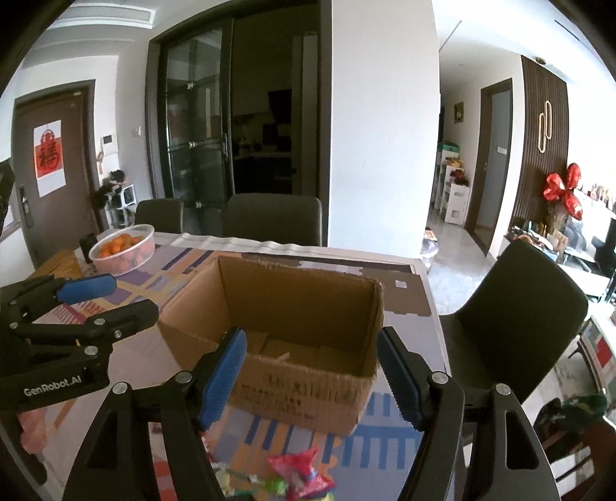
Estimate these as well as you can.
what is distance of the spot at (287, 288) to the camera
Report lengths in m. Answer in a sentence.
Looking through the camera, the spot at (287, 288) is about 0.322 m away.
Compute the depth of the spot at (327, 128) in camera coordinates. Report lengths in m. Answer in a sentence.
The distance between the lens and the spot at (327, 128) is 1.170 m.
How much farther than the spot at (293, 436) is the spot at (173, 186) from the camera, in m? Answer in a sentence.
The camera's distance to the spot at (173, 186) is greater than its distance to the spot at (293, 436) by 1.508 m.
Would you say the spot at (343, 185) sits under 0.53 m away from the camera?
No
Work out how far the spot at (170, 389) is from the camera's viewpoint. Report lengths in m. Answer in a sentence.
From where the picture was taken, the spot at (170, 389) is about 0.064 m away.
